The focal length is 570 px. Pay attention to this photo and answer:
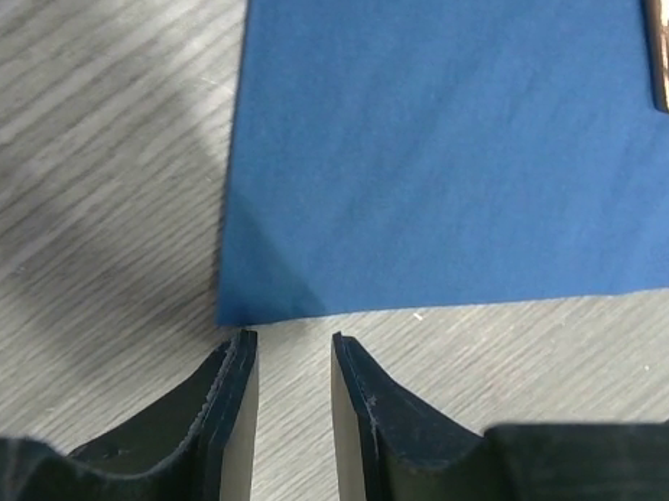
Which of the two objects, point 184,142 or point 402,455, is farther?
point 184,142

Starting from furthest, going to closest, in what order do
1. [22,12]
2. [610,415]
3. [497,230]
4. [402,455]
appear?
[610,415], [497,230], [22,12], [402,455]

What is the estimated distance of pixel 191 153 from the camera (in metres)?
0.122

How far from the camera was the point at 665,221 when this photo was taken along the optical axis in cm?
21.3

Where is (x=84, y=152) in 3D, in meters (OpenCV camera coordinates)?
(-0.050, -0.020, 0.112)

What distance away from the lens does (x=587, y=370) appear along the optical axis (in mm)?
236

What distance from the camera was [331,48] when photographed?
0.415ft

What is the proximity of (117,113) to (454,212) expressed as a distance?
9.4 centimetres

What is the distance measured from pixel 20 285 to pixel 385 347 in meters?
0.104

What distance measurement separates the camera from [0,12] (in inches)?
3.79

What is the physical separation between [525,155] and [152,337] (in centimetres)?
11.4

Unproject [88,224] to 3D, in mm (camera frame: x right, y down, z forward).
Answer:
(-52, -6, 118)

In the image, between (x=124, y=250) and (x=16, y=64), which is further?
(x=124, y=250)

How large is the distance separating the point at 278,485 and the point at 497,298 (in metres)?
0.095

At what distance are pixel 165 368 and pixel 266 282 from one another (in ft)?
0.113

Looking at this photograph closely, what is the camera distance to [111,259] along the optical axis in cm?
12.4

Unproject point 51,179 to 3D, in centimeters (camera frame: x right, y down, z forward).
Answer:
(-5.7, -1.4, 11.1)

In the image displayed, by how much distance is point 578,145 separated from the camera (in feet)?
0.572

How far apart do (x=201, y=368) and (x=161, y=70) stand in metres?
0.060

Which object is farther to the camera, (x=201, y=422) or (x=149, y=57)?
(x=149, y=57)

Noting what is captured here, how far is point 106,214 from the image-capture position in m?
0.119

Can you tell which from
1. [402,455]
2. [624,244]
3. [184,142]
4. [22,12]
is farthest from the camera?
[624,244]

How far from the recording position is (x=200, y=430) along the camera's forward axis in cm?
8.0
